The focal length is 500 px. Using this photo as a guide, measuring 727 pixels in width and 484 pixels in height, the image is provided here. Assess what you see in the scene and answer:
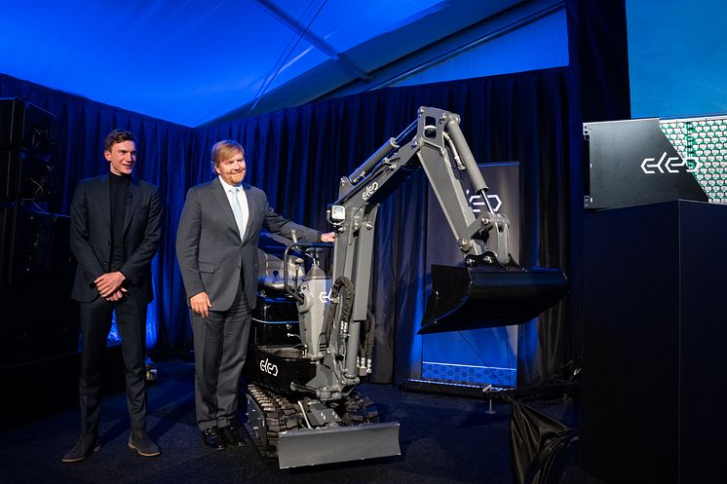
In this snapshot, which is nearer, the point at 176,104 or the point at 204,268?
the point at 204,268

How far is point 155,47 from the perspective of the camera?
457cm

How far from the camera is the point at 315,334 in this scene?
3123 mm

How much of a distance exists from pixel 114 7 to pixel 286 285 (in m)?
2.74

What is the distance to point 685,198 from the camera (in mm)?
2078

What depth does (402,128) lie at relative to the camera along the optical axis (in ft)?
17.0

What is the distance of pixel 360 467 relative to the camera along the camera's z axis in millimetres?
2756

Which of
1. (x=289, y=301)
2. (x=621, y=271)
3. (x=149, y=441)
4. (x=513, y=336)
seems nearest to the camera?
(x=621, y=271)

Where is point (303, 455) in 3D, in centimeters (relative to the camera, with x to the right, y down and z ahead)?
(-31, 111, 259)

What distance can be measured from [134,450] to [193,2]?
339cm

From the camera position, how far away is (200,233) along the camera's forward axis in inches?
123

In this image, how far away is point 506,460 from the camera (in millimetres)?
2887

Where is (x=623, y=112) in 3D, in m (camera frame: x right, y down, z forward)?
(2.01, -1.00, 3.84)

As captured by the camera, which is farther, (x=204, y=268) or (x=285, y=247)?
(x=285, y=247)

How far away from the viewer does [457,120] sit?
2.45 metres

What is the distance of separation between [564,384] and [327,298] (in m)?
2.01

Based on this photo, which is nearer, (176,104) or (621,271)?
(621,271)

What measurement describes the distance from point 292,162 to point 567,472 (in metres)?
4.32

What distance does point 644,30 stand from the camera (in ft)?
10.8

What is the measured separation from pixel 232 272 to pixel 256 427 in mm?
959

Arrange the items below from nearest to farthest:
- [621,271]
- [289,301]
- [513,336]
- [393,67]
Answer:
[621,271] < [289,301] < [513,336] < [393,67]

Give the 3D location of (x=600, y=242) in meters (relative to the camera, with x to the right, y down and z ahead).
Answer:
(0.98, 0.00, 2.06)

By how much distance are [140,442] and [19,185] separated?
171 cm
